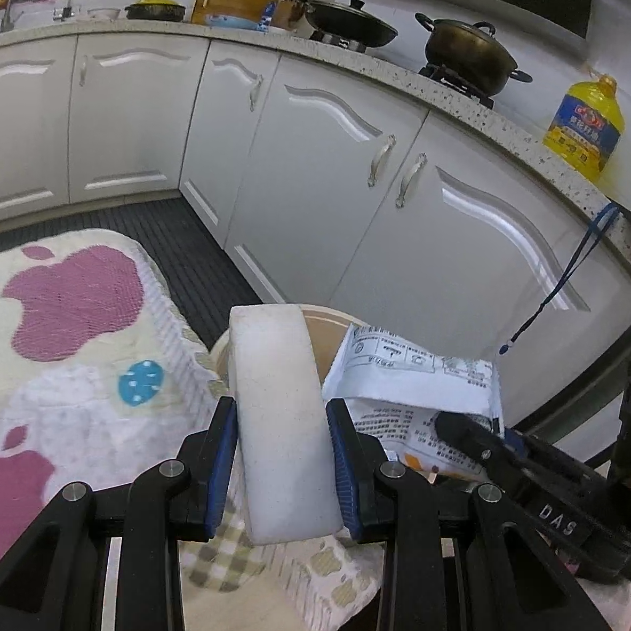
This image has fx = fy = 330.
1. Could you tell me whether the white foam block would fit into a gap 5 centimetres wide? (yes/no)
Yes.
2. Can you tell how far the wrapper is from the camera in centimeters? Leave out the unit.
17.7
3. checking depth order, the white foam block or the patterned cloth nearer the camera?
white foam block
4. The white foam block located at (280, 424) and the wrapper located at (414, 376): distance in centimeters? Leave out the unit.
10.4
